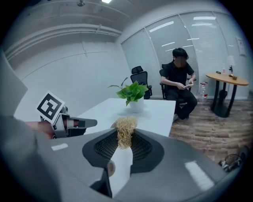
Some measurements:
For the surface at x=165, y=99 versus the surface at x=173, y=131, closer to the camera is the surface at x=173, y=131.
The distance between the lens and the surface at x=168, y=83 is 0.8 m.
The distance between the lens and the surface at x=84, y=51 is 1.3 m.
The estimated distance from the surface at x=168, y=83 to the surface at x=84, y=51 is 2.3 m.
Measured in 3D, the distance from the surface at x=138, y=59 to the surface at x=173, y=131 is 2.2 m.
